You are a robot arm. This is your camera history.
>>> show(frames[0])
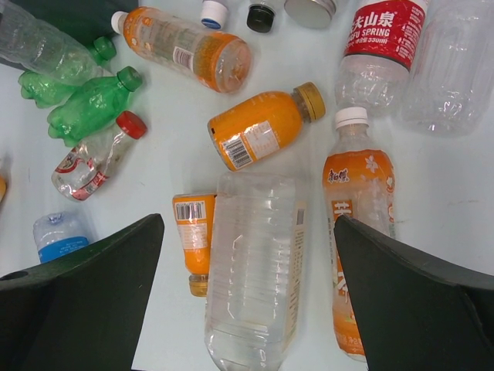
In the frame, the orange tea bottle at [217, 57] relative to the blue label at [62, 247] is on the right.
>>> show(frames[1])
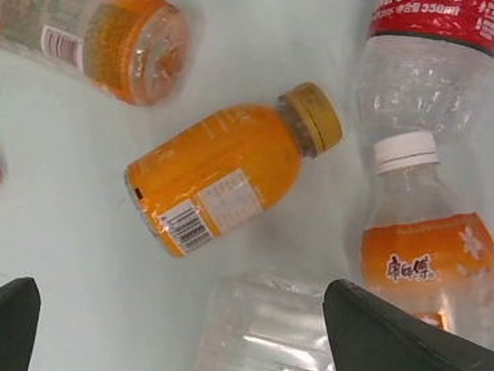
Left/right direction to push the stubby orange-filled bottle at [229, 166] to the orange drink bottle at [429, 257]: right.
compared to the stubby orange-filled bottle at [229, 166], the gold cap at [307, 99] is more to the right in this shot.
